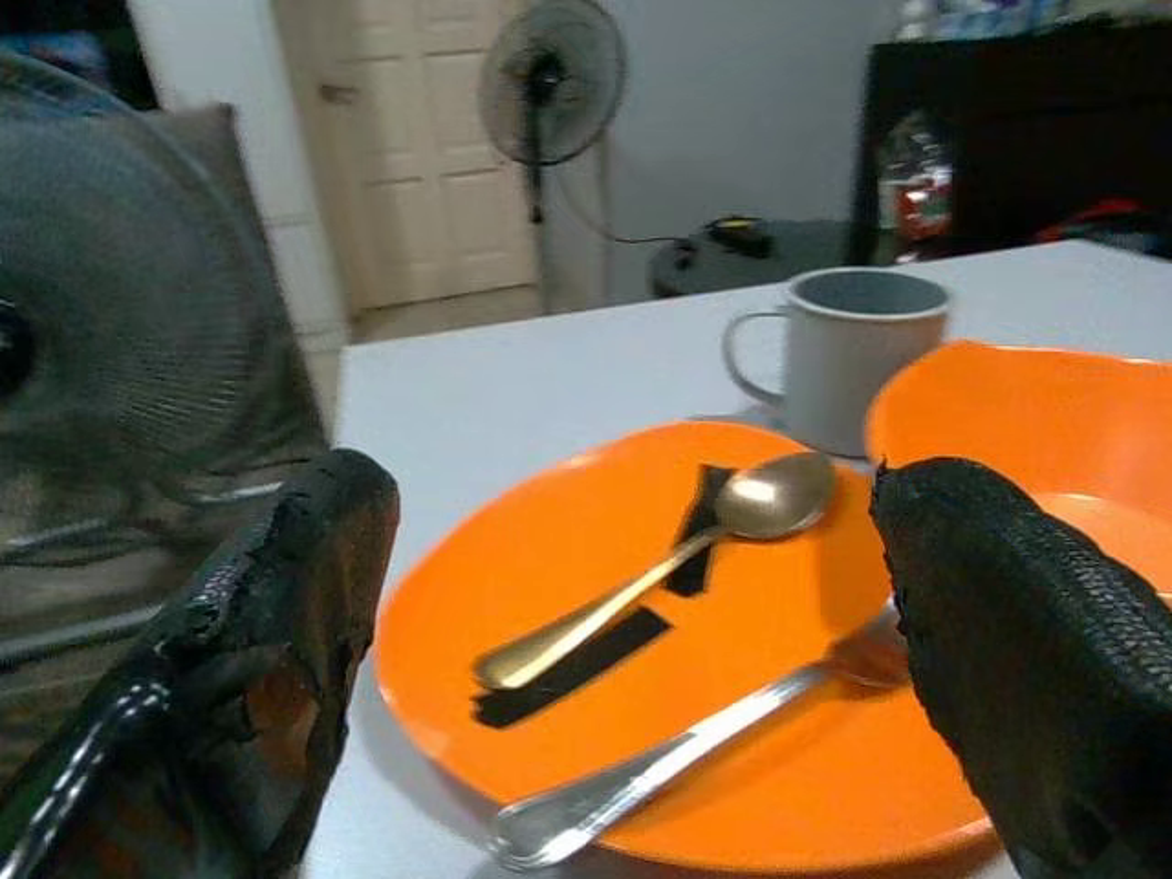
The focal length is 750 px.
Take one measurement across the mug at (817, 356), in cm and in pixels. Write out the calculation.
Physical size ≈ 9.5 cm
Edges: (780, 412), (877, 270)
Size in the image = √((877 - 780)² + (412 - 270)²) = 172 px
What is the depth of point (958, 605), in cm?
7.8
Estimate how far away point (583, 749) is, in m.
0.237
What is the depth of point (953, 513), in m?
0.080
